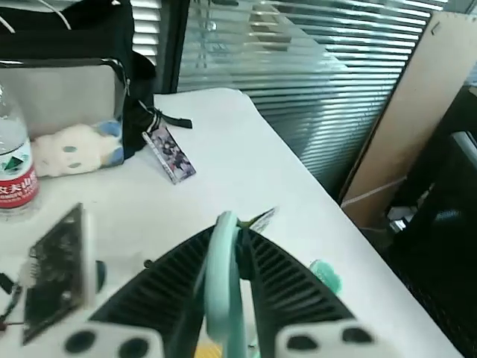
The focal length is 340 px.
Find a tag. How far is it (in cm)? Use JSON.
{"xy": [171, 156], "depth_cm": 55.9}
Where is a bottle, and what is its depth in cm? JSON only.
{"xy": [11, 171], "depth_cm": 37.8}
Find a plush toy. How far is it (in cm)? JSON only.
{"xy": [71, 153], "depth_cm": 47.4}
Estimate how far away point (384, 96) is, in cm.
110.1
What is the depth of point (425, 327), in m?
0.492
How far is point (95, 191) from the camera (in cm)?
49.4
